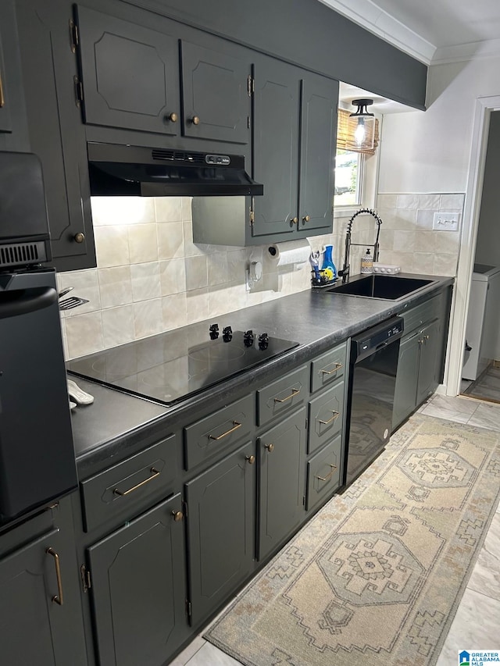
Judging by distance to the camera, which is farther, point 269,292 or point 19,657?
point 269,292

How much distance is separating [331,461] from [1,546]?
173 centimetres

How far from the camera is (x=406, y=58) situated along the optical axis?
10.4 ft

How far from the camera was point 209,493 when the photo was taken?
1.69 meters

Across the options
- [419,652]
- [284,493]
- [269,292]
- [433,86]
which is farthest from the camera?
[433,86]

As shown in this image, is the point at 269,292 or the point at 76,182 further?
the point at 269,292

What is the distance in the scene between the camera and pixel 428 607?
77.9 inches

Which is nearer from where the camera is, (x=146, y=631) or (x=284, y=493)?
(x=146, y=631)

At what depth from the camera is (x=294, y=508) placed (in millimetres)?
2266

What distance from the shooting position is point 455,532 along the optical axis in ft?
7.89

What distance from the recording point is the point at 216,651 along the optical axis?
1.77 m

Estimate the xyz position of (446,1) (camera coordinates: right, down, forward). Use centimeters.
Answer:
(100, -169, 254)

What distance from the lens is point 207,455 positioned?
1.65 m

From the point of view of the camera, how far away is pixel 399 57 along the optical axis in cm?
309

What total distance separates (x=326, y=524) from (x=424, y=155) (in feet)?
8.93

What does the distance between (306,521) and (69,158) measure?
1938mm

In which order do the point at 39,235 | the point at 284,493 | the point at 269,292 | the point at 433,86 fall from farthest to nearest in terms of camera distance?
the point at 433,86
the point at 269,292
the point at 284,493
the point at 39,235

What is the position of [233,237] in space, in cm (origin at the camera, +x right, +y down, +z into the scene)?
(-7, -43, 223)

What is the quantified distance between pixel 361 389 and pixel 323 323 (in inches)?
17.4

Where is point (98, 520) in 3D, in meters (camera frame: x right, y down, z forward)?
(-0.40, 0.49, 1.31)

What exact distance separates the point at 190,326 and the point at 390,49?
207 cm

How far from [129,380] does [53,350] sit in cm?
70

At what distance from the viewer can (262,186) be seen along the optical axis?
6.39 ft
